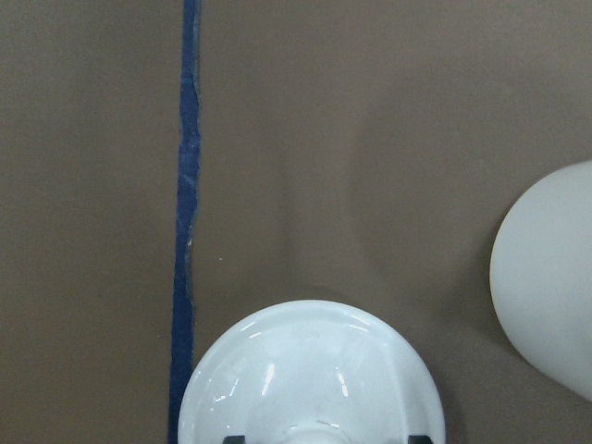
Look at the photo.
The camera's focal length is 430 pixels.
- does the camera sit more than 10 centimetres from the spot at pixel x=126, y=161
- Yes
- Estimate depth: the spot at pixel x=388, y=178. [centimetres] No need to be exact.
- About 19 centimetres
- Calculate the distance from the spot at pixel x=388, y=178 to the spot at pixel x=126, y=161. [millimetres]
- About 115 millimetres
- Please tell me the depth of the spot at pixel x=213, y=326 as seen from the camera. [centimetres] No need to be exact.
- About 19 centimetres
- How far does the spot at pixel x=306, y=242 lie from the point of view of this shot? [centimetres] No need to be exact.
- About 19 centimetres
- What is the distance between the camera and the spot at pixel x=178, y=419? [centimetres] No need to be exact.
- About 19 centimetres
